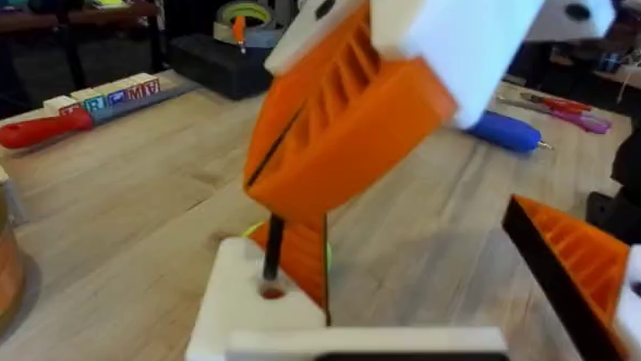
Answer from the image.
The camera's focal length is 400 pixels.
is point (249, 68) further away than 0.93 m from cam
Nope.
is point (148, 242) further away than 0.7 m from cam
Nope.
is point (28, 166) further away than 1.1 m from cam
Nope.
is point (179, 211) further away than 0.9 m from cam
Nope.
